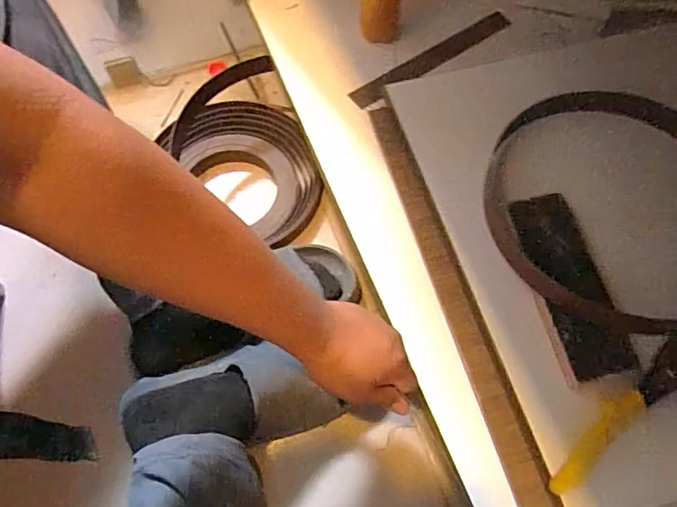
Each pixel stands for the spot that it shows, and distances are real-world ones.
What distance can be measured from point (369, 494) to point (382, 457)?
0.04 meters

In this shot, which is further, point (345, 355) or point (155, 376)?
point (155, 376)

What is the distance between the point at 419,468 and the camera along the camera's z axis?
58.3 centimetres

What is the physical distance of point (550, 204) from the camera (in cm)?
47.7

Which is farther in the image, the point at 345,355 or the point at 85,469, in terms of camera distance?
the point at 85,469

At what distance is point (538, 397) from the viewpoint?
17.10 inches

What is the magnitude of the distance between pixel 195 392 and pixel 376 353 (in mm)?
207

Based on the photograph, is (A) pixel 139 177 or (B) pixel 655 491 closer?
(A) pixel 139 177

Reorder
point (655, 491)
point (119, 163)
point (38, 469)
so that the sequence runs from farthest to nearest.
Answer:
point (38, 469) > point (655, 491) > point (119, 163)

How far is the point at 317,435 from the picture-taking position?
0.60 metres

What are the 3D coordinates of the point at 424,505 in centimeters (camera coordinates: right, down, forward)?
(9.5, 27.9, 56.8)

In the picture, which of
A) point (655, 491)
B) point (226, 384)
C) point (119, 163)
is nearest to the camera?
point (119, 163)

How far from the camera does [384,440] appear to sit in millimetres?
594

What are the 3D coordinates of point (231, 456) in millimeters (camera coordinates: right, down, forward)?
(-100, 190, 482)

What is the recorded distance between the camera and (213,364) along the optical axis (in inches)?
21.76

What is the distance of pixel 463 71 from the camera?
0.58 meters

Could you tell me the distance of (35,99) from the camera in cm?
25.2

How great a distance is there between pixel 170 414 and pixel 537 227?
0.40 meters

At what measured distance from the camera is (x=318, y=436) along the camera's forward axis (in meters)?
0.60

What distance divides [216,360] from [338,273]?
18.0 cm

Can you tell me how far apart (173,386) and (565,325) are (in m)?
0.38

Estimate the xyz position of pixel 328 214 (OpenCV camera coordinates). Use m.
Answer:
(-0.013, -0.053, 0.693)

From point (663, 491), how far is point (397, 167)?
1.223 feet
